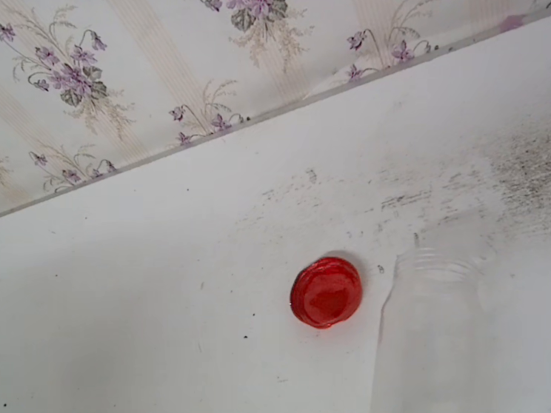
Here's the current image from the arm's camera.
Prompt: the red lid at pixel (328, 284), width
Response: 6.5 cm

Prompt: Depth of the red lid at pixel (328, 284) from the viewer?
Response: 44.8 cm

